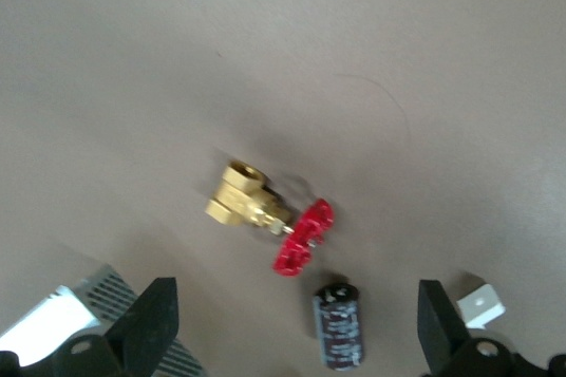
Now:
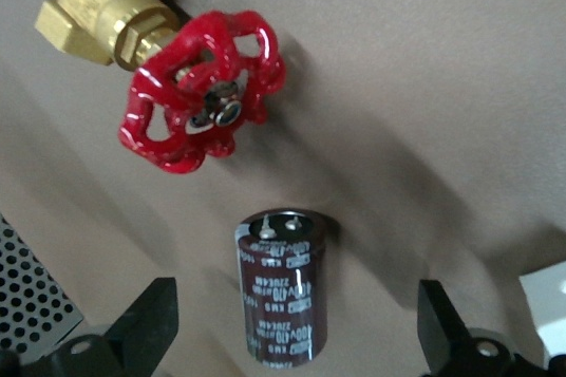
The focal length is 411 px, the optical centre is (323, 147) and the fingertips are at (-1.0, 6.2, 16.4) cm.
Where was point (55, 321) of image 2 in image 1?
out of view
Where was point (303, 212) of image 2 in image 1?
[343, 285]
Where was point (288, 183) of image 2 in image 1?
[333, 270]
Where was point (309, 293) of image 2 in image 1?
[357, 326]
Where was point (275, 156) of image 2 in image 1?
[326, 258]
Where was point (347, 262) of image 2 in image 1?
[369, 308]
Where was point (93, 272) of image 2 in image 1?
[216, 342]
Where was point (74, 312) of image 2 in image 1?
[203, 370]
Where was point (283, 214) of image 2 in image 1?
[334, 288]
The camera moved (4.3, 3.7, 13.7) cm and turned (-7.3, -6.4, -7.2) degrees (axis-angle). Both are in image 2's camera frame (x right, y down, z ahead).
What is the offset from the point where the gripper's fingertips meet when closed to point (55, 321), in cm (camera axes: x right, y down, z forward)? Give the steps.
In image 1: out of view, so can't triangulate
Depth ≈ 17.7 cm
Right of the camera ≈ -11.7 cm
Down from the camera ≈ 7.6 cm
From the fingertips = (right, down, depth) − fingertips = (-11.7, 7.6, 17.7) − (-1.0, 6.2, 16.4) = (-10.7, 1.4, 1.3) cm
If I closed now, would that point be between the fingertips? no
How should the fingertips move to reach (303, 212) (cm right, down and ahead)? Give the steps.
In image 1: (343, 285)
Lens distortion: small
Without the rotation = (343, 285) rotated by (7.3, 6.4, 7.2) degrees = (374, 234)
Shift in x = 374 − 303 = 71 px
Pixels from centre = 374 − 323 = 51 px
Depth = (focal length × move right − pixels from centre × move ahead) / shift = (411 × 4.3 − 51 × 13.7) / 71 = (1767.3 − 698.7) / 71 = 1068.6 / 71 = 15.1 cm
Right of the camera = (x − centre x) × depth / focal length = (303 − 323) × 15.1 / 411 = -0.7 cm
Down from the camera = (y − centre y) × depth / focal length = (212 − 147) × 15.1 / 411 = 2.4 cm
From the fingertips = (right, down, depth) − fingertips = (-0.7, 2.4, 15.1) − (-1.0, 6.2, 16.4) = (0.3, -3.8, -1.3) cm
If I closed now, would that point be between the fingertips? no
